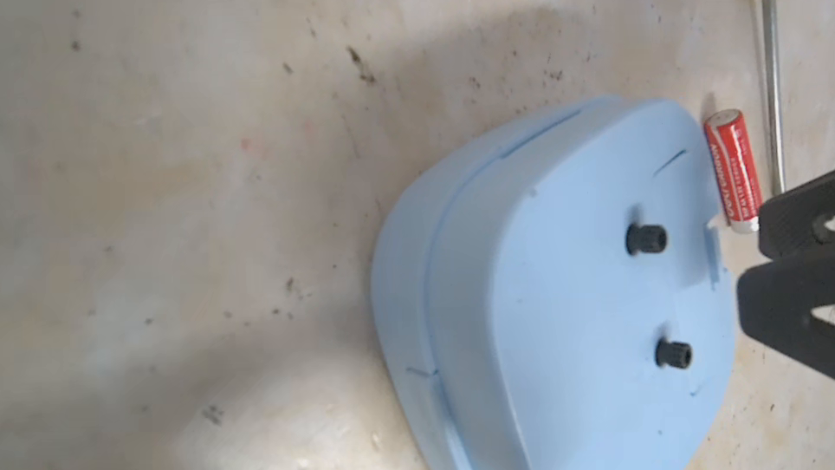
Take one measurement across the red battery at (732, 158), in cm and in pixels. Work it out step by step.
Actual span ≈ 4.6 cm
Edges: (721, 111), (750, 231)
Span in the image = √((750 - 721)² + (231 - 111)²) = 123 px
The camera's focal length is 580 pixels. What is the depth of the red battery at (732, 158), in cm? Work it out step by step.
Distance from the camera = focal length × actual span / span in the image = 580 × 4.6 / 123 = 21.7 cm
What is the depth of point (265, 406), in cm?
11.1
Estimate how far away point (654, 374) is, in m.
0.132
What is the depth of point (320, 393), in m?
0.119
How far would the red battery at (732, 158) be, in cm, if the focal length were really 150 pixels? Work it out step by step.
Distance from the camera = focal length × actual span / span in the image = 150 × 4.6 / 123 = 5.6 cm
